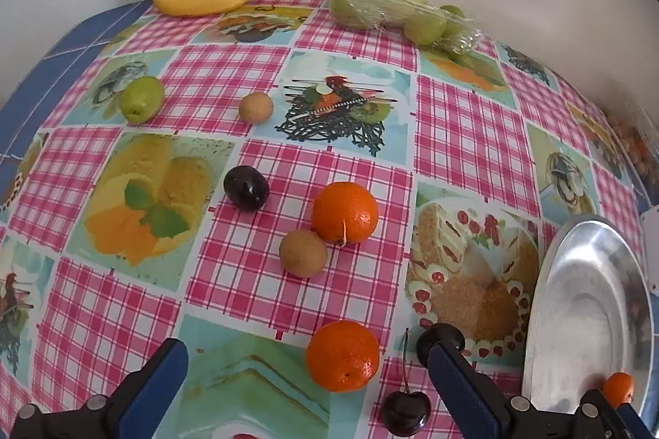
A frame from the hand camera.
To reach the dark cherry, the green fruit at (141, 99) would have to move horizontally in the image, toward the right.
The orange at (343, 356) is the target; the vertical direction the green fruit at (141, 99) needs to travel in the image is down.
Horizontally in the image, the green fruit at (141, 99) is, relative to the orange at (343, 356), to the left.
Measured against the dark plum, the dark cherry falls to the right in the image.
The green fruit at (141, 99) is the target; the vertical direction the dark plum needs to travel in the image is up.
Looking at the image, the dark cherry is positioned relative to the green fruit at (141, 99) in this vertical direction: down.
